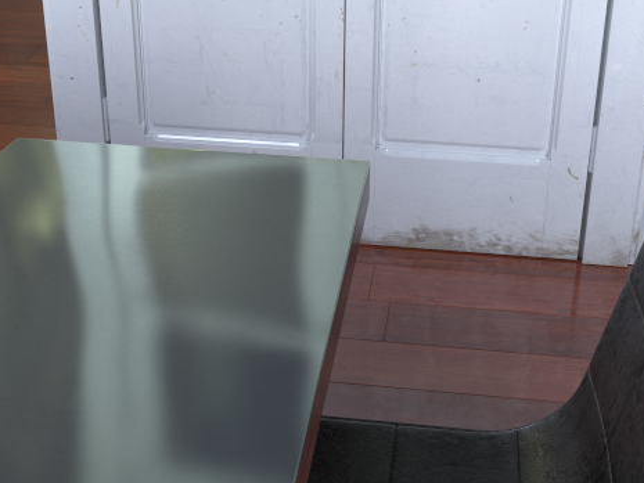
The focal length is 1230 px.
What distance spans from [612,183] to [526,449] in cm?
127

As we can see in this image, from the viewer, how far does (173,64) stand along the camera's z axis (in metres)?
2.57

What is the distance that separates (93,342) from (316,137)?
4.64 ft

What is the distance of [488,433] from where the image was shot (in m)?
1.41

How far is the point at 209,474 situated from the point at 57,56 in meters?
1.68

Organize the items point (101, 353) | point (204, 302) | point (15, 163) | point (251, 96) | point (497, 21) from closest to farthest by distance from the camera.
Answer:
point (101, 353) → point (204, 302) → point (15, 163) → point (497, 21) → point (251, 96)

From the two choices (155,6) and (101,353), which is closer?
(101,353)

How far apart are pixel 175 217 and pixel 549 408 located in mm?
1009

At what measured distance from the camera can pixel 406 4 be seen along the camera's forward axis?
2.43m

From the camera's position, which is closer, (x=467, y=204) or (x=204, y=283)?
(x=204, y=283)

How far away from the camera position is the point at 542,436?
1376mm

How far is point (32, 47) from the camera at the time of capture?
374 cm

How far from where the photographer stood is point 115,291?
131 cm

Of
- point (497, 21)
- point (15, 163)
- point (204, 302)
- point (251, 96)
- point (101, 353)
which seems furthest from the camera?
point (251, 96)

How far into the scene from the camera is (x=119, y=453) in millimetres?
1086

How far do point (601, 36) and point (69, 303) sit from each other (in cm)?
145

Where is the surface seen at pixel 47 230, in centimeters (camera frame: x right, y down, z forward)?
(-32, -1, 143)

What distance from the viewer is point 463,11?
2421 mm

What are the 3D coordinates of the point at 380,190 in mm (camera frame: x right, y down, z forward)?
(125, -111, 2634)

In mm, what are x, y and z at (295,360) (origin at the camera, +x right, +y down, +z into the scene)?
(-26, 116, 1208)

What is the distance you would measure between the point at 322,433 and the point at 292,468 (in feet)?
1.14

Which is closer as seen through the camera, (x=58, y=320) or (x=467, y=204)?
(x=58, y=320)

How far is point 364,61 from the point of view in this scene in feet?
8.17
